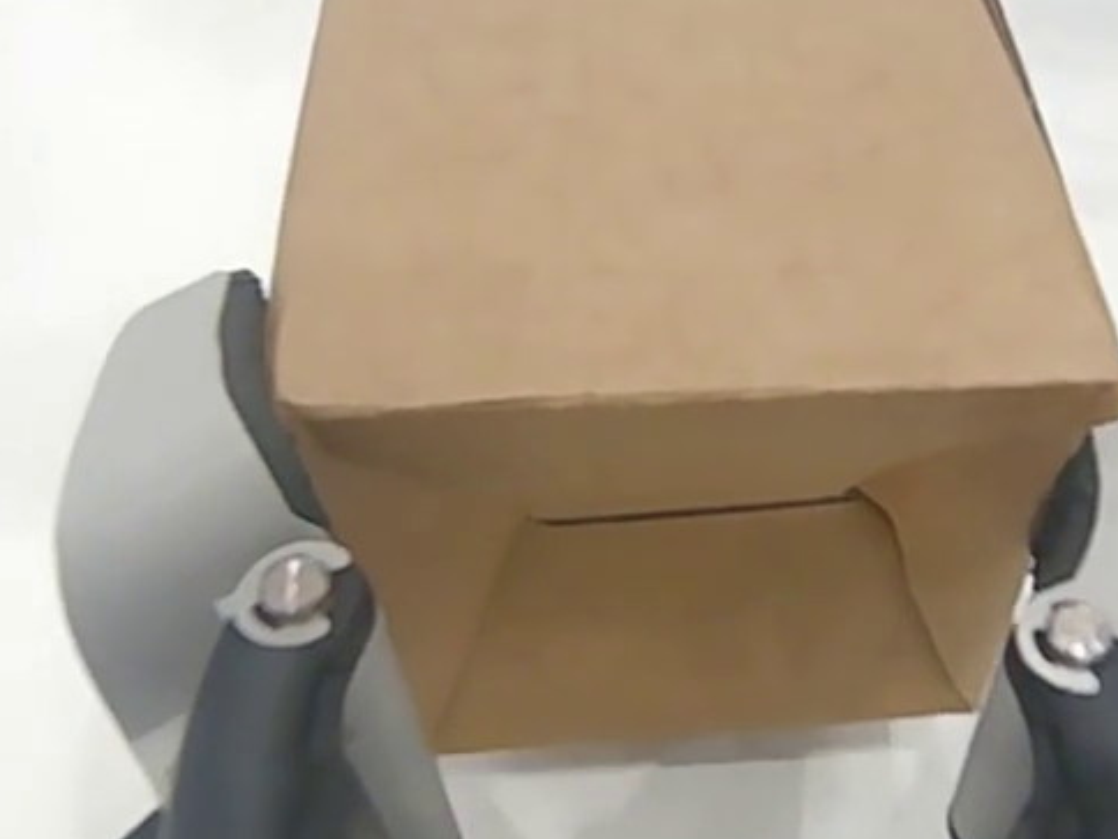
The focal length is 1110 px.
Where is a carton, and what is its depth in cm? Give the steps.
Position in the image: (684, 241)
Edges: (266, 340), (1116, 330)
Size in the image = √((1116 - 266)² + (340 - 330)²) = 850 px
True size ≈ 7.6 cm
Depth = focal length × true size / size in the image = 1110 × 7.6 / 850 = 9.9 cm
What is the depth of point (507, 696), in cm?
13.9
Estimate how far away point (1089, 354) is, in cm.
9.9
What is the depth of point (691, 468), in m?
0.10
